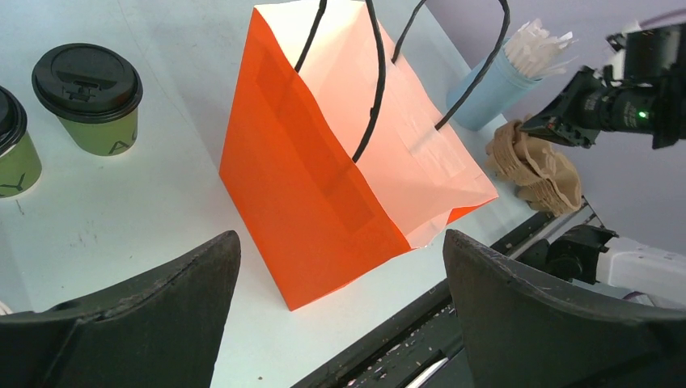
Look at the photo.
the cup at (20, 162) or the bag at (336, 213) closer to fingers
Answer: the bag
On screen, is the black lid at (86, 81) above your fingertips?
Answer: yes
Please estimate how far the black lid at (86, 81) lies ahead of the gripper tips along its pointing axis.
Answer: approximately 21.7 centimetres
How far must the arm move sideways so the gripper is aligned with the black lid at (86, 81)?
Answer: 24.8 centimetres left
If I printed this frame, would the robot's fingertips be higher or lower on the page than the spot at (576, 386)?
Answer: higher
